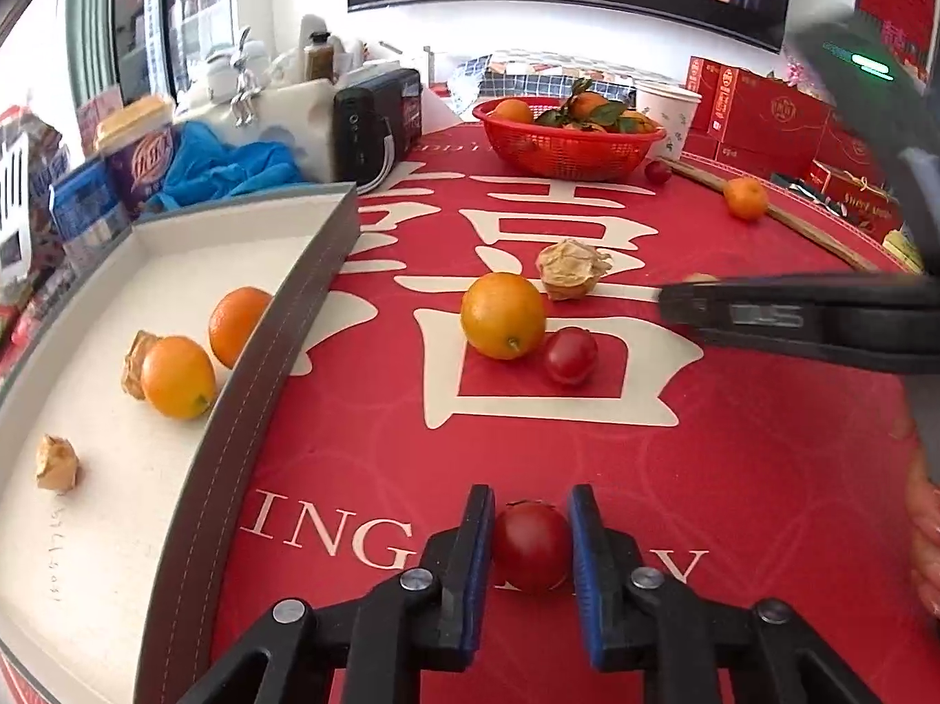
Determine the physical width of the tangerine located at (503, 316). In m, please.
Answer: 0.032 m
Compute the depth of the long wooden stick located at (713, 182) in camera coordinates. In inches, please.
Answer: 13.6 in
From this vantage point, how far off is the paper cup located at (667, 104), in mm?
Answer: 338 mm
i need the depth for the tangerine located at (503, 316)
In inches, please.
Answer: 6.0 in
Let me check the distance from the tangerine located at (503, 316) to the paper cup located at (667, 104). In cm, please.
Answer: 35.5 cm
